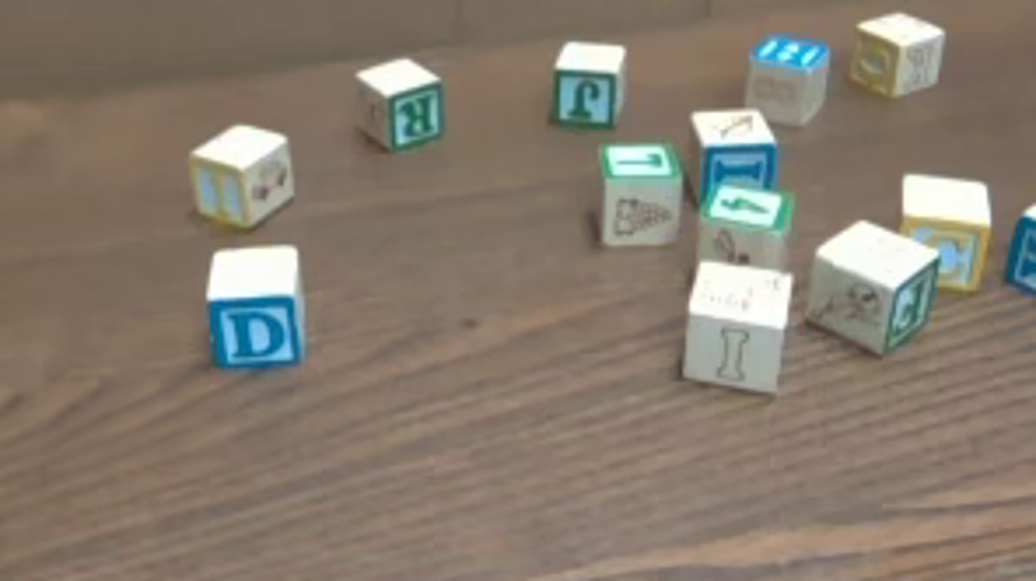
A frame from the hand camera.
Any idea how wide the pale cube near (740, 299) is? [m]

0.030

Camera-to-pale cube near (740, 299) range? [m]

0.369

